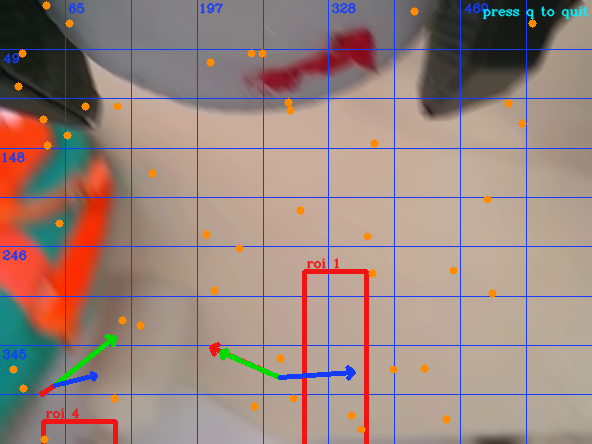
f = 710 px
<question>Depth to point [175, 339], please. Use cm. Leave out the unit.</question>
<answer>60.4</answer>
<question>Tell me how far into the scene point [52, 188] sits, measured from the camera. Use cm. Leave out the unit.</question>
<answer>41.4</answer>
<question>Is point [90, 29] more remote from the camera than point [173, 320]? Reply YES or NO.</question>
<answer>NO</answer>
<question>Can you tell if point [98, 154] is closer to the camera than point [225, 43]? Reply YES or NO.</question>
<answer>NO</answer>
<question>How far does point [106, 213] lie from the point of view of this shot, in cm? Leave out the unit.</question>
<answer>44.3</answer>
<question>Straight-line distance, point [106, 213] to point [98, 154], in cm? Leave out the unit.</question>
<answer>3.7</answer>
